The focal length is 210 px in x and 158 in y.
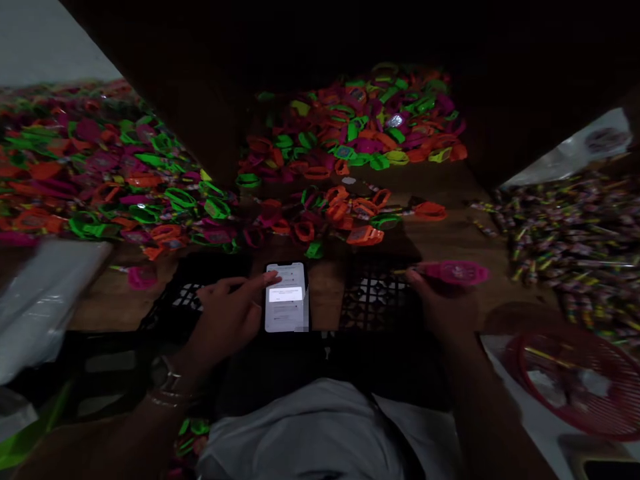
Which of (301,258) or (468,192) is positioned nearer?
(301,258)

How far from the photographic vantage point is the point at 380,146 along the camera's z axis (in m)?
0.49

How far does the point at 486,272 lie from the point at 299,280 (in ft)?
0.82

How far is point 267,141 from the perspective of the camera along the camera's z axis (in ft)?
1.52

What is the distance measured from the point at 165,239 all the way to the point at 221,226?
11.0cm

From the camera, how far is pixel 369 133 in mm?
500

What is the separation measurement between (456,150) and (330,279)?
1.610 ft

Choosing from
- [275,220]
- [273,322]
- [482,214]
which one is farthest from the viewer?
[482,214]

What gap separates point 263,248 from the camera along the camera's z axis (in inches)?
15.48

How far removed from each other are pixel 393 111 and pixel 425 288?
527 mm

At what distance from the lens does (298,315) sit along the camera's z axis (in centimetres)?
32.5

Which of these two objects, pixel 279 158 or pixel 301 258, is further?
pixel 279 158

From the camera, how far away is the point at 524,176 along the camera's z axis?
1.359 ft

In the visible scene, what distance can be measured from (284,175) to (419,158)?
324 mm

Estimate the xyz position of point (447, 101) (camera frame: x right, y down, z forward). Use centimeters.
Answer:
(29.1, -42.2, 49.8)

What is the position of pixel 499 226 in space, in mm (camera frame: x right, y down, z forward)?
(341, -34, 419)

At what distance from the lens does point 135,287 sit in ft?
1.15

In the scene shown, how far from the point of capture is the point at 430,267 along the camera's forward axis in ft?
0.86

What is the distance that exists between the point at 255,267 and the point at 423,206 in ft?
1.19

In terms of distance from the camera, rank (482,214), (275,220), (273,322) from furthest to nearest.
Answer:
(482,214) > (275,220) > (273,322)

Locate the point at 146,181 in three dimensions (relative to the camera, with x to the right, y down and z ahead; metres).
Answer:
(-0.339, -0.152, 0.392)

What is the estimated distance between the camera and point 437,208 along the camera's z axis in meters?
0.41

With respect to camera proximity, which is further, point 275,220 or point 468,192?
point 468,192
